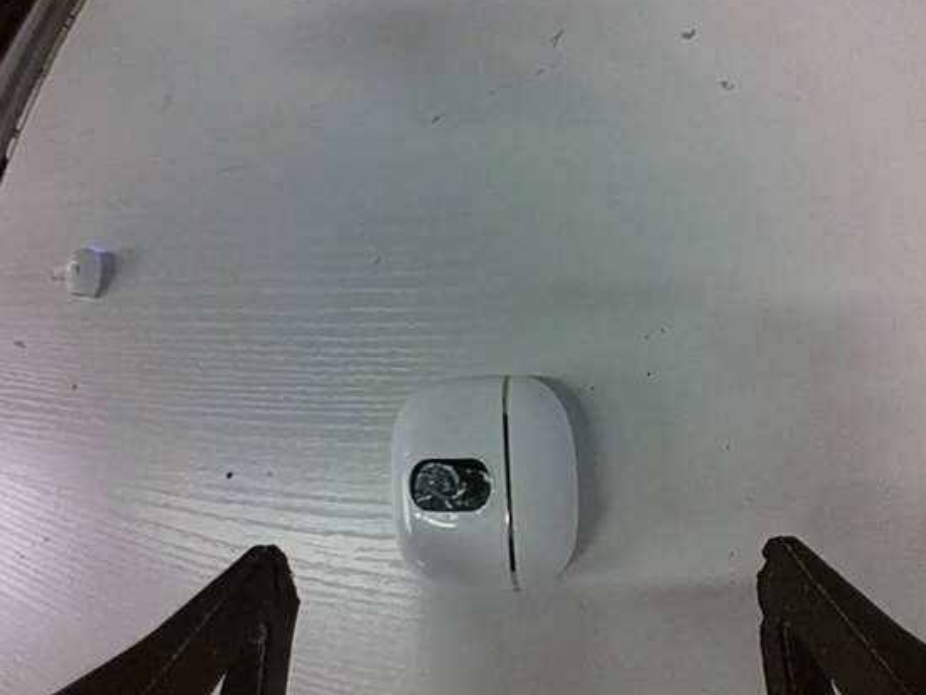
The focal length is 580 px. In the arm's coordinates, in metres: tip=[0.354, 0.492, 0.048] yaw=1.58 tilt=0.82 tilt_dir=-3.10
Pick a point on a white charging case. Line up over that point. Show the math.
White charging case: at (484, 457)
Where the gripper would land: (529, 567)
Error right in the picture ≈ -0.010 m
Error up in the picture ≈ 0.025 m
Picture right, in the arm's axes = (cos(yaw), sin(yaw)) = (cos(1.58), sin(1.58)) = (-0.009, 1.000)
Picture up, in the arm's axes = (-sin(yaw), cos(yaw)) = (-1.000, -0.009)
Move = error right × picture right + error up × picture up = -0.010 × (-0.009, 1.000) + 0.025 × (-1.000, -0.009) = (-0.025, -0.010) m
New position = tip + move = (0.354, 0.492) + (-0.025, -0.010) = (0.329, 0.482) m
Distance to move = √((-0.025)² + (-0.010)²) = 0.027 m
Lined up before moving (within 0.02 m)? 0.027 ≥ 0.02, so no
